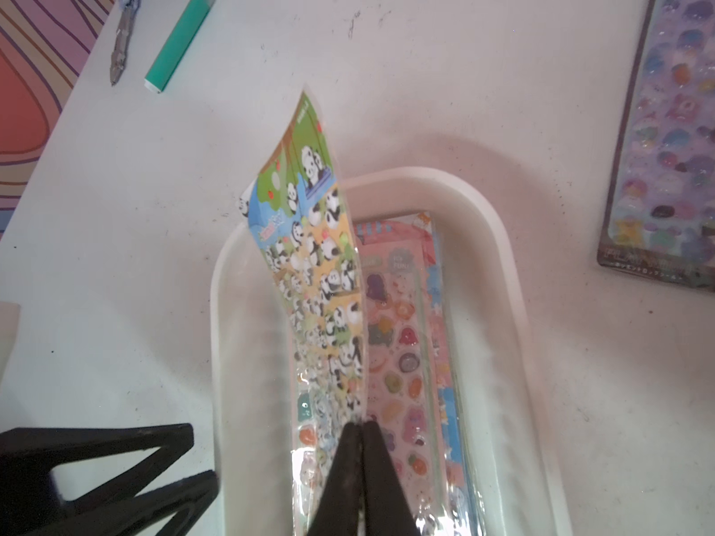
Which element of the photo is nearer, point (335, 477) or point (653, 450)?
point (335, 477)

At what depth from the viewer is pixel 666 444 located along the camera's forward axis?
0.534ft

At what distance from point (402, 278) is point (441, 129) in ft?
0.39

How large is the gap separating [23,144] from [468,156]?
518 mm

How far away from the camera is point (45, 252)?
324 mm

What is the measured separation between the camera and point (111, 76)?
0.33 metres

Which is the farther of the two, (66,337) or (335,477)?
(66,337)

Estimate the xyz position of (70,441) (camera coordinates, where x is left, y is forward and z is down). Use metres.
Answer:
(0.139, 0.147, 0.079)

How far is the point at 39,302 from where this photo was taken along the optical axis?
31.4cm

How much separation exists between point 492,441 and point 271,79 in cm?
31.9

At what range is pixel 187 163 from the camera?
0.29m

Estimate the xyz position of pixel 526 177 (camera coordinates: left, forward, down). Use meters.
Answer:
(-0.115, 0.202, -0.057)

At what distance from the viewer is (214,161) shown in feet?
0.91

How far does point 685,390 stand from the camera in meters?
0.16

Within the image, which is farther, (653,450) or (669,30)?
(669,30)

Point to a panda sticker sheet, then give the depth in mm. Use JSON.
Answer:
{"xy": [317, 241], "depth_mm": 115}

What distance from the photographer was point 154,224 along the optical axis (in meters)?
0.29

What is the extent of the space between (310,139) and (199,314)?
0.21m

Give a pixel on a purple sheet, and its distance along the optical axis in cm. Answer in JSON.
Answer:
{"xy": [712, 139], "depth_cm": 17.7}
